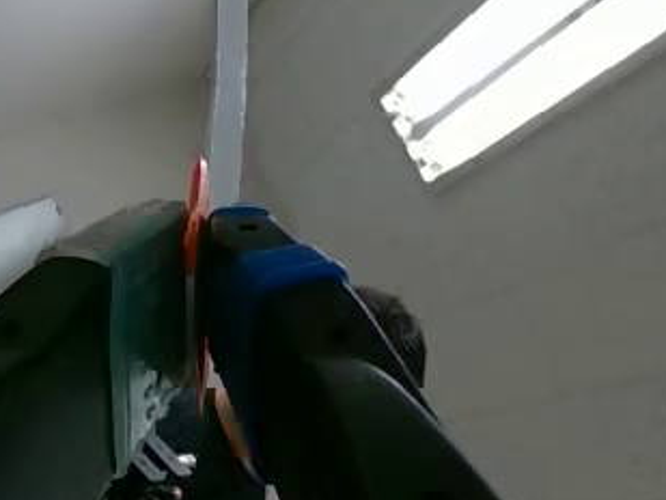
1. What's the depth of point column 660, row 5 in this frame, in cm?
137.5
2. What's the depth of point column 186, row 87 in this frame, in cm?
269.3
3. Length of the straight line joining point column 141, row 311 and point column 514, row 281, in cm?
186.3
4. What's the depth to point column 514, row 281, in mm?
1918
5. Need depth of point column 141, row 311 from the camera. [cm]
10.5
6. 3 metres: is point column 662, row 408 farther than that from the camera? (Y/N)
N
